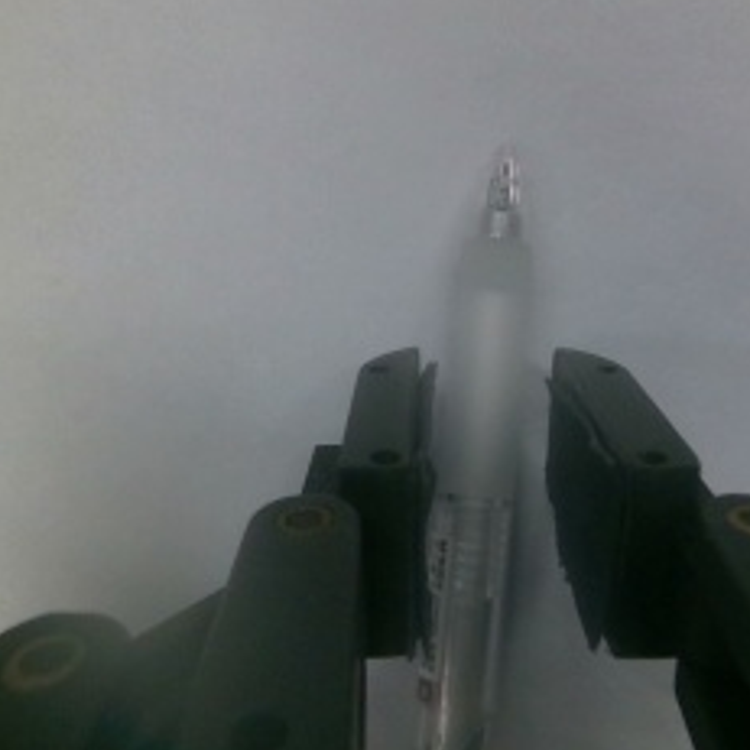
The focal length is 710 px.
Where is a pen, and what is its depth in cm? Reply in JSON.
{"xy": [488, 313], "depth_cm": 11.2}
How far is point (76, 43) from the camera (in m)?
0.119
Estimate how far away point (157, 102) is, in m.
0.118
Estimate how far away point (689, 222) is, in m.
0.118
